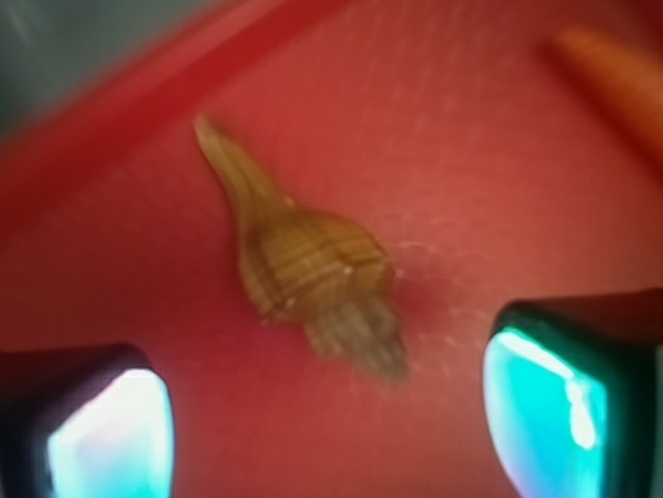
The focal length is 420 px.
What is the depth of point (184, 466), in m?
0.107
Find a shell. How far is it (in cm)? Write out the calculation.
Pixel: (307, 265)
Edge pixels: (257, 310), (325, 213)
Span in the image = sqrt((325 - 257)^2 + (310 - 213)^2) = 118 px
Physical span: about 2.7 cm
Depth = focal length * physical span / span in the image = 420 * 2.7 / 118 = 9.6 cm
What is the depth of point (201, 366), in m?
0.111
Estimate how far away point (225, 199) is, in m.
0.117
